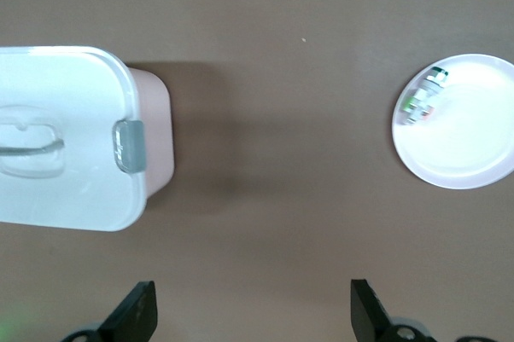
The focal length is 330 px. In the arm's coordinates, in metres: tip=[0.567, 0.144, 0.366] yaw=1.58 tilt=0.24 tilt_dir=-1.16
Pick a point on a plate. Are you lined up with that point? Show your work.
Plate: at (481, 131)
Spot straight below the gripper: (318, 156)
Gap right in the picture ≈ 0.225 m
Gap up in the picture ≈ 0.042 m
Picture right, in the arm's axes = (cos(yaw), sin(yaw)) = (cos(1.58), sin(1.58)) = (-0.009, 1.000)
Picture up, in the arm's axes = (-sin(yaw), cos(yaw)) = (-1.000, -0.009)
Move = gap right × picture right + gap up × picture up = 0.225 × (-0.009, 1.000) + 0.042 × (-1.000, -0.009) = (-0.044, 0.225) m
New position = tip + move = (0.567, 0.144) + (-0.044, 0.225) = (0.523, 0.369) m
Length of the move = √((-0.044)² + 0.225²) = 0.229 m
Lined up (within 0.02 m)? 0.229 ≥ 0.02, so no
